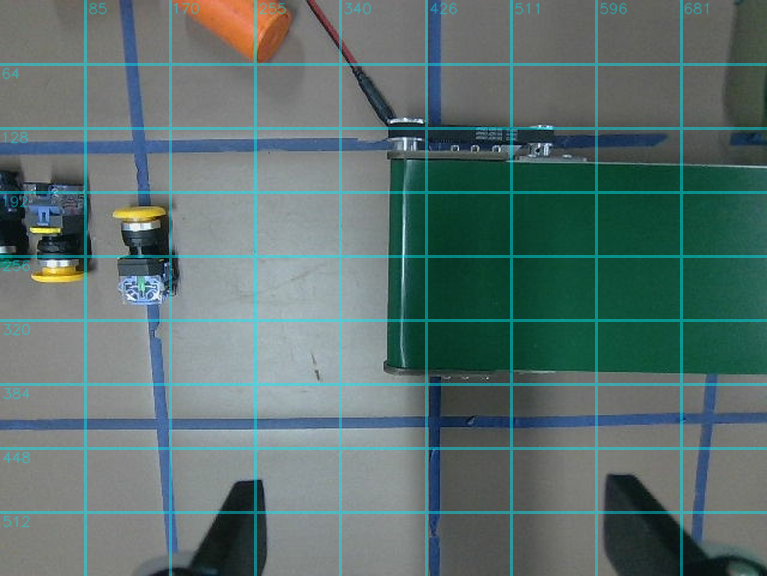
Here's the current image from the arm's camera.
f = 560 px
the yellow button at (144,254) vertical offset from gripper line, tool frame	5.3 centimeters up
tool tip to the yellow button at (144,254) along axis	28.5 centimeters
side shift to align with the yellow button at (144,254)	20.6 centimeters left
